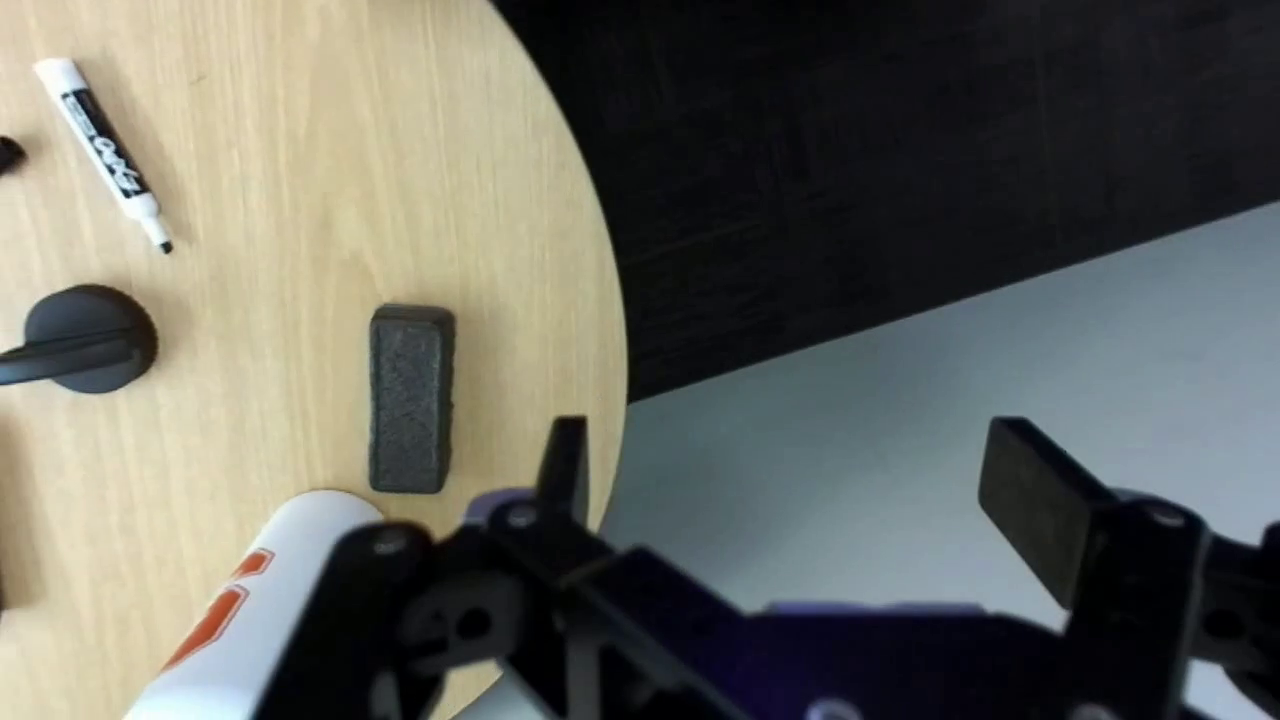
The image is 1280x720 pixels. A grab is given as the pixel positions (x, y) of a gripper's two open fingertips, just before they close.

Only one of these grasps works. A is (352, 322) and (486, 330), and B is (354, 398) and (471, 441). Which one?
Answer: B

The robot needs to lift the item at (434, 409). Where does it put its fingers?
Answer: [[361, 392], [467, 398]]

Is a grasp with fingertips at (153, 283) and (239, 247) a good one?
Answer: No

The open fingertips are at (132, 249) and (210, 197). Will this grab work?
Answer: No

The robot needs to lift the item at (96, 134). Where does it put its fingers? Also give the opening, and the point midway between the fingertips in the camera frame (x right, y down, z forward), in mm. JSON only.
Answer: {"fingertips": [[93, 171], [148, 148]], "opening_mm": 36, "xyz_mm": [-315, -122, 441]}

